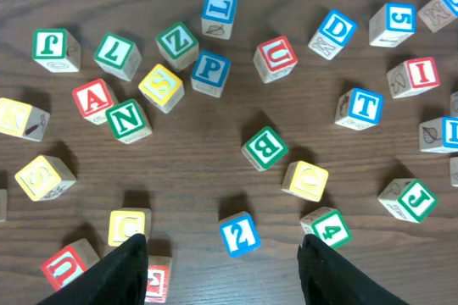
[request] gripper left of the yellow block at (160, 84)?
Options: No | Yes
[reply] No
[request] If the gripper were moved 9 centimetres forward, would its fingertips stop short of the pale block at (19, 119)?
Options: Yes | No
[reply] Yes
[request] When the pale block at (19, 119) is moved to the yellow block at (160, 84), does it go right or left in the photo?
Options: right | left
[reply] right
[request] Would the fingertips undershoot the level of the yellow block at (160, 84) were the gripper moved 7.5 centimetres forward along its axis?
Options: No | Yes
[reply] Yes
